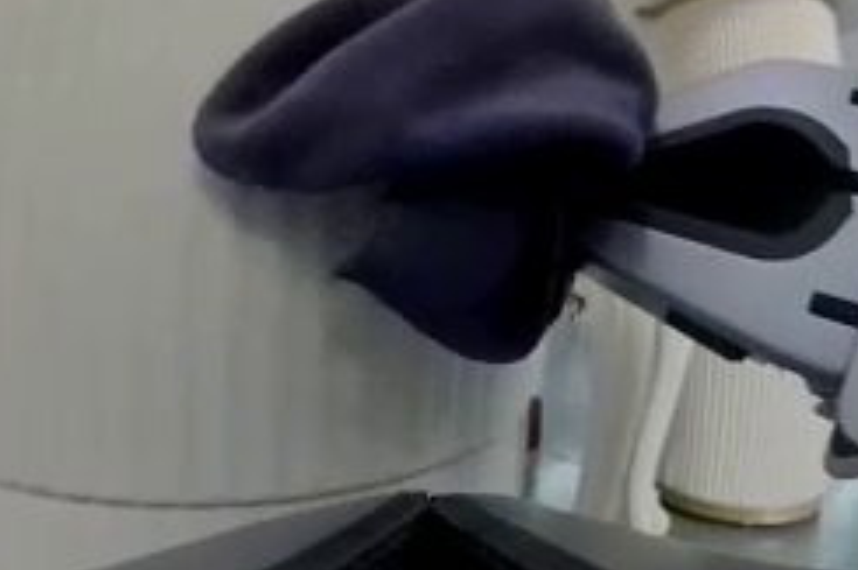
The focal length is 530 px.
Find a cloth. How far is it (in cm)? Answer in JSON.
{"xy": [436, 134], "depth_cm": 12.8}
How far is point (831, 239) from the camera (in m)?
0.115
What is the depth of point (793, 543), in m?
0.522
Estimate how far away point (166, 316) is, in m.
0.141
